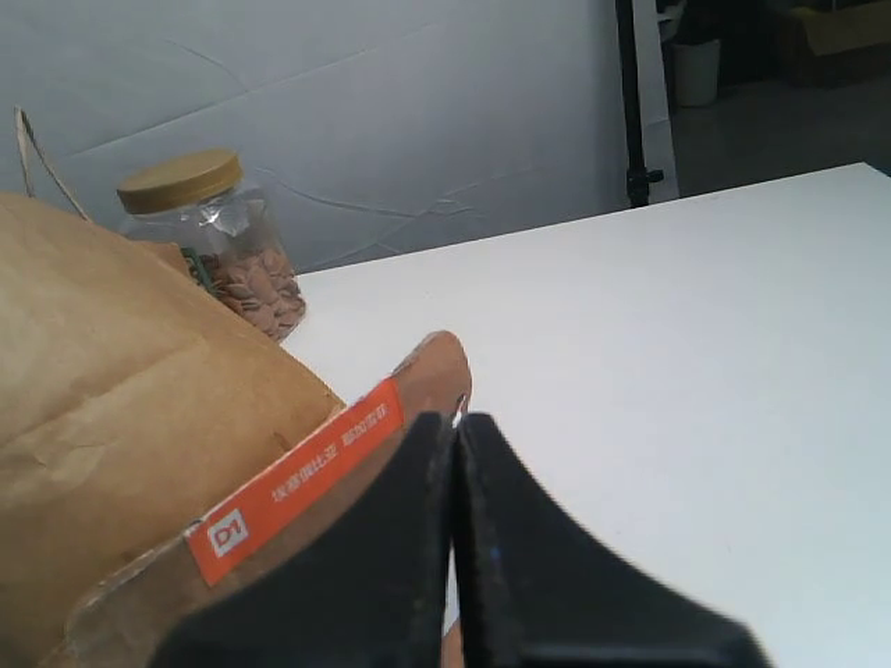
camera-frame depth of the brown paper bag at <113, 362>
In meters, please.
0.294 meters

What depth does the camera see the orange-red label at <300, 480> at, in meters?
0.183 meters

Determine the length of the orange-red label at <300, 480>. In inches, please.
2.8 inches

